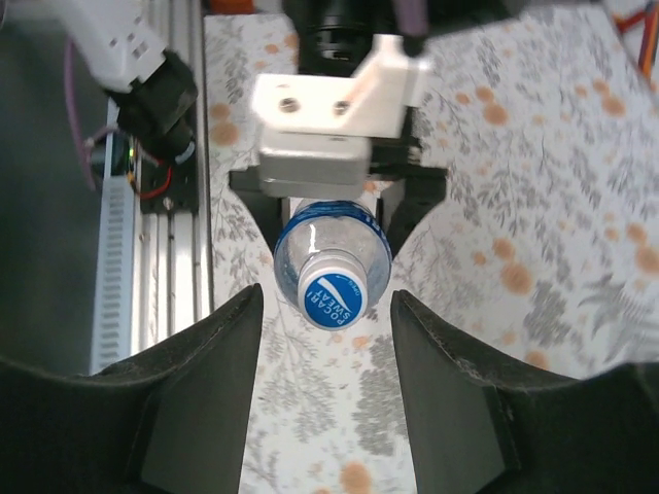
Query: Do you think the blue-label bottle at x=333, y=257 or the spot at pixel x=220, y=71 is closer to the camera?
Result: the blue-label bottle at x=333, y=257
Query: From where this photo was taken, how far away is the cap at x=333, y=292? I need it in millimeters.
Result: 167 millimeters
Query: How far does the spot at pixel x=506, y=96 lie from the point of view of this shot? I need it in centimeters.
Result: 63.3 centimeters
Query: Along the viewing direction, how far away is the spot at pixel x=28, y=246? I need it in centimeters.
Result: 48.4 centimeters
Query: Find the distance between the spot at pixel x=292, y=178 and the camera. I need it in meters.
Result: 0.155 meters
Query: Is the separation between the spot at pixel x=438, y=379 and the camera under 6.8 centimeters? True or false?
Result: false
